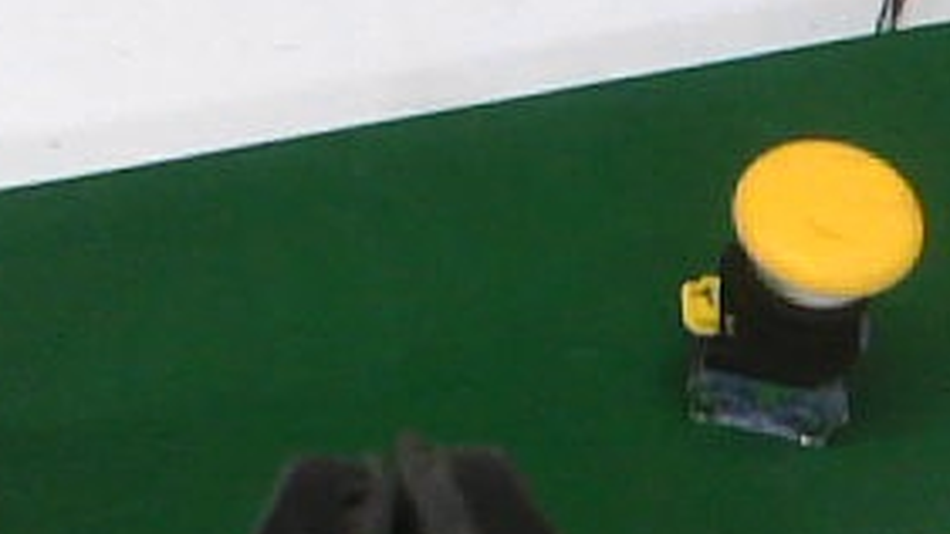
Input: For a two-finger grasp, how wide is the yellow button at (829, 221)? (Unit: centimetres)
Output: 3.7 cm or so.
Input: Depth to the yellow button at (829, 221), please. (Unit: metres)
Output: The camera is 0.342 m from the yellow button at (829, 221).
